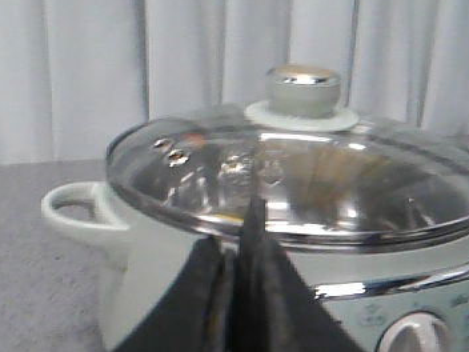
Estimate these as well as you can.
Input: How wide does the lid knob measure?
Output: I'd estimate 4.4 centimetres.
Input: Please tell me the depth of the pot as seen from the camera.
Output: About 30.7 centimetres from the camera.
